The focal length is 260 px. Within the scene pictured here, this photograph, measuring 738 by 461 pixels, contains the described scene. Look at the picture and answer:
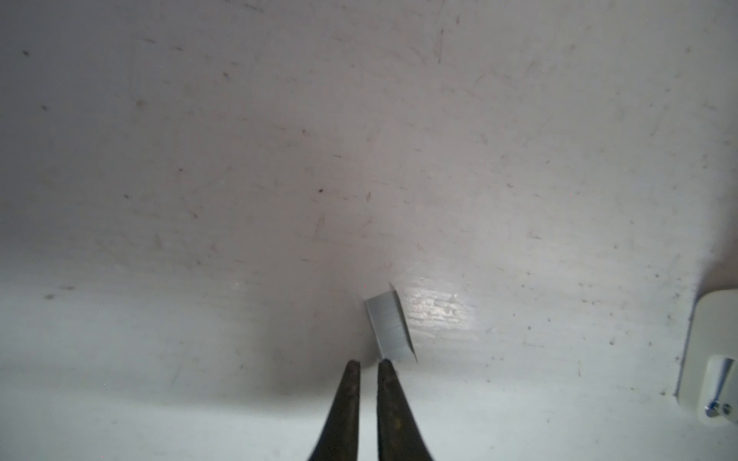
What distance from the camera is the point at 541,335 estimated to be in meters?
0.11

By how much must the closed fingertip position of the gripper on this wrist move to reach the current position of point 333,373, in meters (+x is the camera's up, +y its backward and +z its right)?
(-0.004, -0.008, -0.012)

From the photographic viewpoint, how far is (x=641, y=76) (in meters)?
0.09

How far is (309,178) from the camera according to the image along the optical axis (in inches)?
3.40

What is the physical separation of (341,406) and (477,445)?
3.26 inches

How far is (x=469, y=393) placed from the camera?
0.11m

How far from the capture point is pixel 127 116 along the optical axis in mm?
78

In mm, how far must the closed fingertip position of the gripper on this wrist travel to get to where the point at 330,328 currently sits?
20

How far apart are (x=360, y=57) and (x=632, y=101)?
9.6 centimetres

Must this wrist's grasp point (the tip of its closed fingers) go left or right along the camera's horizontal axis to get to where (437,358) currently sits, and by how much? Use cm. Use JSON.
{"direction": "right", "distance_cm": 2.9}

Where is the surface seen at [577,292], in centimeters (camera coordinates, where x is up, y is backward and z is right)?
(-2.5, -10.4, 8.4)

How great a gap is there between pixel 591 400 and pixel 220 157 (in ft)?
0.58

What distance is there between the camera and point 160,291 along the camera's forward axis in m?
0.09

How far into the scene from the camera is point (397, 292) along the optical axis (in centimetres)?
9.8

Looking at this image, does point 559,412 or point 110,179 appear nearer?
point 110,179

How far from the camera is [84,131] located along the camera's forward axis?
0.08 metres

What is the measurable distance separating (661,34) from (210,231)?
0.17 m

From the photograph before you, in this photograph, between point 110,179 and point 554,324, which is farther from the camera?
point 554,324

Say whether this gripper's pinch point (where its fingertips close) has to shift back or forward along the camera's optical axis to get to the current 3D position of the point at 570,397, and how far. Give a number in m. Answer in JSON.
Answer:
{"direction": "forward", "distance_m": 0.020}

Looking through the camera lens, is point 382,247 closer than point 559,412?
Yes

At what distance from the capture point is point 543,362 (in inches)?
4.28

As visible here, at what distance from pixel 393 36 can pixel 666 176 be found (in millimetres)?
113

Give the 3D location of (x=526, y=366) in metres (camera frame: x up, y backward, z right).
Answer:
(-0.056, -0.108, 0.067)

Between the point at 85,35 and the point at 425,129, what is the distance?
0.10 metres

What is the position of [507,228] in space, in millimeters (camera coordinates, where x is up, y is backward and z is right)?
(-1, -95, 51)
